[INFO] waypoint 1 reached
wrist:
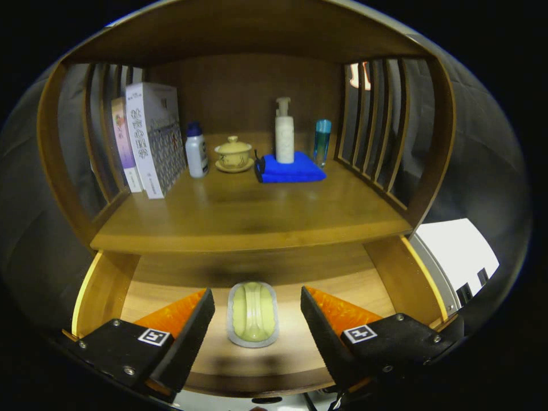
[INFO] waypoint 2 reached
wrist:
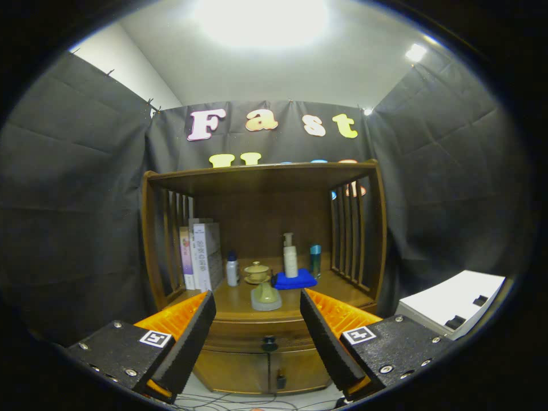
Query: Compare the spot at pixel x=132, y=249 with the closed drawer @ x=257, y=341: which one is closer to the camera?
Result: closed drawer @ x=257, y=341
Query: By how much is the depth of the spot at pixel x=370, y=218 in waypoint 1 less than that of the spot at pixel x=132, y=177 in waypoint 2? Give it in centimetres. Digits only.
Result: 62.1
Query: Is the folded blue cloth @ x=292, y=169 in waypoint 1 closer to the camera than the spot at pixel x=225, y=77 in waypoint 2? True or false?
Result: True.
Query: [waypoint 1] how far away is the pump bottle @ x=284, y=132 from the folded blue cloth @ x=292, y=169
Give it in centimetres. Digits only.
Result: 10.2
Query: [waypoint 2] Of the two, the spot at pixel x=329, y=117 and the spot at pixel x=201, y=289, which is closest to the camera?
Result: spot at pixel x=201, y=289
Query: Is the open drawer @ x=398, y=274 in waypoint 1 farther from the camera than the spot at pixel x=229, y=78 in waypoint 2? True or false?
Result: False.
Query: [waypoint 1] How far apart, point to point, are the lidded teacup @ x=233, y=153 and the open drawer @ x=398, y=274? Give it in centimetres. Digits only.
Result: 40.6
